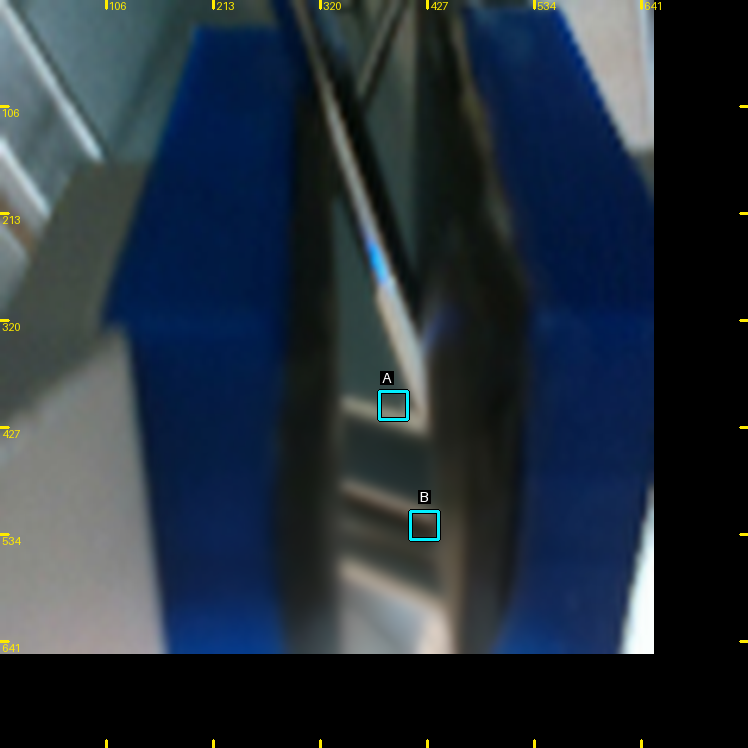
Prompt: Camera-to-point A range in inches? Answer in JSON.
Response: {"answer_in": 5.4}

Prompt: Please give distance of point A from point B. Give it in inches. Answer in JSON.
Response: {"answer_in": 0.6}

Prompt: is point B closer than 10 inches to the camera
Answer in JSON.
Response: {"answer": true}

